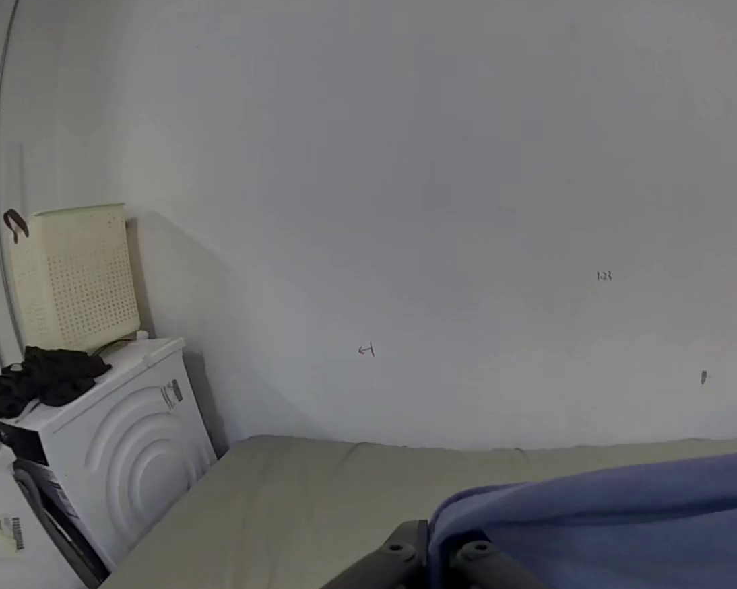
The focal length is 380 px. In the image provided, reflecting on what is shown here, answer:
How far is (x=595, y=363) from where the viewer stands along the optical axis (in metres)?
0.876

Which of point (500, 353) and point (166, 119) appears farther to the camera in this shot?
point (166, 119)

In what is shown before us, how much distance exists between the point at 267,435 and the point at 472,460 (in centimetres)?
65.3

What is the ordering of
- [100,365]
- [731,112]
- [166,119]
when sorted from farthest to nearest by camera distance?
[166,119]
[100,365]
[731,112]

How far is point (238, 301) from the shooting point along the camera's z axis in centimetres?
119.5

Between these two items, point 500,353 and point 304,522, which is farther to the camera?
point 500,353

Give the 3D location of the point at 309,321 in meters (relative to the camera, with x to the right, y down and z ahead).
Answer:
(-0.174, 0.076, 1.126)

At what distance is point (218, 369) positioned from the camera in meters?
1.286

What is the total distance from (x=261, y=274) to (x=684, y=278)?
3.905ft

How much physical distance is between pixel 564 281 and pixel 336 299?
614 millimetres

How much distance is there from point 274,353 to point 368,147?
0.670 m

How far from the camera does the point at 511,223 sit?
89.0cm

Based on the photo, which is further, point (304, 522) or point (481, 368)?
point (481, 368)

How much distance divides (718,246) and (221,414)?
168.4cm

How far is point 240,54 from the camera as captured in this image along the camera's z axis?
1.025m

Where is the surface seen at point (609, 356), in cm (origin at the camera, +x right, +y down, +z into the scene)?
(62.9, 14.7, 85.9)

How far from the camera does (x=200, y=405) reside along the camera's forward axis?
1367 millimetres

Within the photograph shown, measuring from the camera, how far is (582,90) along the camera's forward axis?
766 mm

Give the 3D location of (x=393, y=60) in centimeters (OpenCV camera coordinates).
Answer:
(4.1, -61.5, 89.9)

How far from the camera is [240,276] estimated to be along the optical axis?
3.851 feet

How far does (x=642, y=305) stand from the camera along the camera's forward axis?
80.9 cm

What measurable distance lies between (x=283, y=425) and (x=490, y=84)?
1.199 meters

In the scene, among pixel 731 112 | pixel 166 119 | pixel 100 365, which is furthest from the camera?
pixel 166 119
